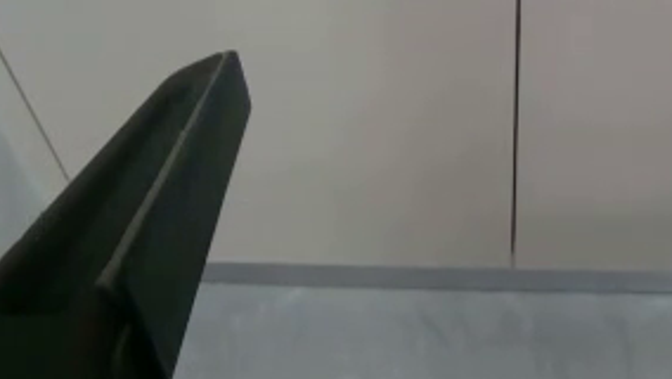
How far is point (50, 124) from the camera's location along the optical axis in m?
0.665

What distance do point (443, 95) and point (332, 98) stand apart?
8.6 cm

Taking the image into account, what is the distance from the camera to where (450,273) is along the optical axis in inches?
33.09

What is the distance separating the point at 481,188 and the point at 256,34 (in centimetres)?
23.6

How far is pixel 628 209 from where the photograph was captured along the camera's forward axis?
660 mm

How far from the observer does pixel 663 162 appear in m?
0.606

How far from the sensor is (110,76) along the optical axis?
0.613 m

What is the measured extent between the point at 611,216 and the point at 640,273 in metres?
0.096

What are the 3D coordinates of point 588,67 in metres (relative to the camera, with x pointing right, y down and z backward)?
(0.185, -0.090, -0.540)

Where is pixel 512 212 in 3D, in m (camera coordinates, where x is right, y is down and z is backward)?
(0.159, 0.020, -0.683)

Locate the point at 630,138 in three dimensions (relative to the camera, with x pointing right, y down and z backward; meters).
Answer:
(0.238, -0.040, -0.592)

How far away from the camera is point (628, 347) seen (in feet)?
2.562

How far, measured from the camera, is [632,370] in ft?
2.515

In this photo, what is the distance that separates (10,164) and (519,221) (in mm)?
437

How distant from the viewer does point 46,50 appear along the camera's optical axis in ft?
1.971

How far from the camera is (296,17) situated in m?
0.542

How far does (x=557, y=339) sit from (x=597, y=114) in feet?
1.030

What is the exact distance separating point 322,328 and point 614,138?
401 mm
